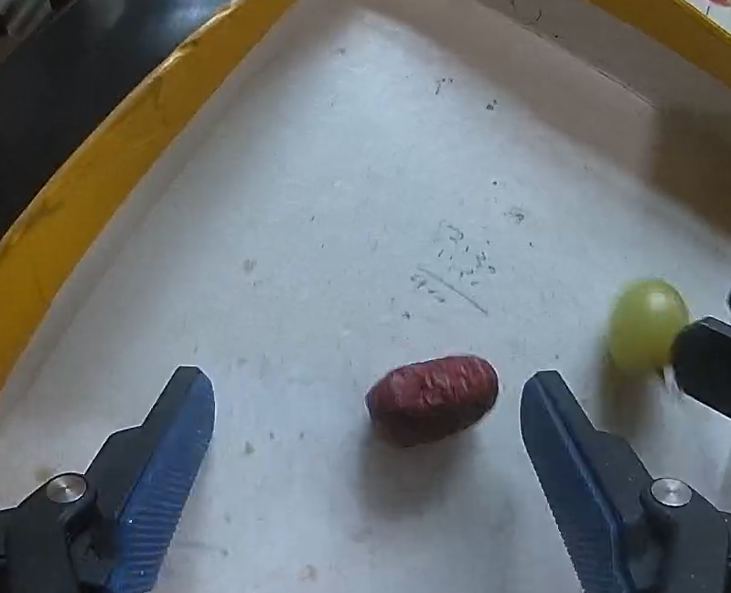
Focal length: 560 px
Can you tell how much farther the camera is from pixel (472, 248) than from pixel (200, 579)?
1.5 inches behind.
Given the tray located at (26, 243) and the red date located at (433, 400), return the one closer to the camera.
It looks like the tray is nearer.
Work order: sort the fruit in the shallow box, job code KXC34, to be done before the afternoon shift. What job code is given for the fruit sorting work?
KXC34
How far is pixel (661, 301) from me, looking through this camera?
It's about 5.2 inches away.
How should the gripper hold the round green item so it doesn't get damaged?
Gently, with a light squeeze
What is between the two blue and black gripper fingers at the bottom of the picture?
A wrinkled, dark red date
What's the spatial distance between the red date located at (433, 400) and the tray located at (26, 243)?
It's about 3.5 inches.
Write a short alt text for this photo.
A robot gripper reaches over a wrinkled red date and a green grape in a white tray with a yellow rim.
